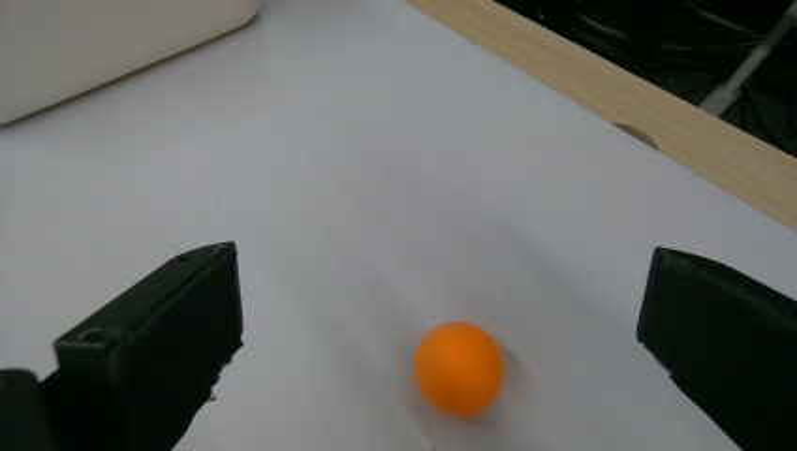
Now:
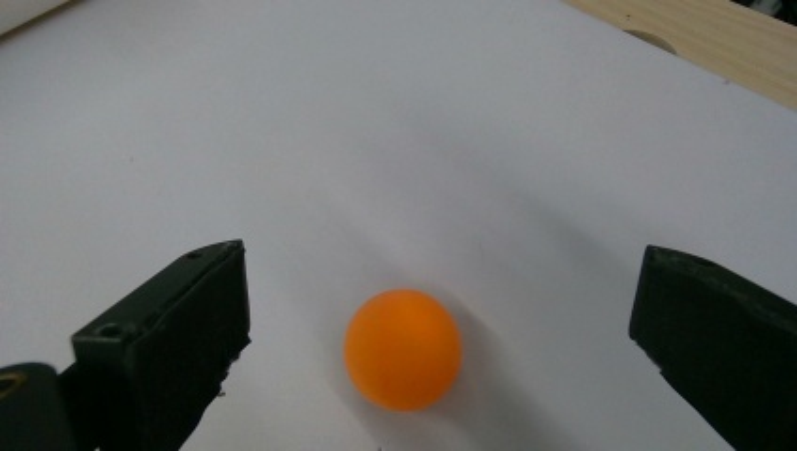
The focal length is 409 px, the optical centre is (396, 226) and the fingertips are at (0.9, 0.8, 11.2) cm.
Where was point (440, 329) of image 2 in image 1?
[489, 352]
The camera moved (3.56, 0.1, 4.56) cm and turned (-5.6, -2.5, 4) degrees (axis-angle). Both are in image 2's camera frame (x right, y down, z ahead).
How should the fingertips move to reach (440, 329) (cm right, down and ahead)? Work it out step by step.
Match in image 1: (489, 352)
Lens distortion: small
With the camera's turn undone = (489, 352) rotated by (5.6, 2.5, -4) degrees = (513, 303)
Shift in x = 513 - 440 = 73 px
Pixels from centre = 513 - 396 = 117 px
Depth = (focal length * move right - pixels from centre * move ahead) / shift = (409 * 3.56 - 117 * 4.56) / 73 = (1456.04 - 533.52) / 73 = 922.52 / 73 = 12.6 cm
Right of the camera = (x - centre x) * depth / focal length = (440 - 396) * 12.6 / 409 = 1.4 cm
Down from the camera = (y - centre y) * depth / focal length = (329 - 226) * 12.6 / 409 = 3.2 cm
From the fingertips = (right, down, depth) - fingertips = (1.4, 3.2, 12.6) - (0.9, 0.8, 11.2) = (0.5, 2.4, 1.4) cm
Between the fingers? no
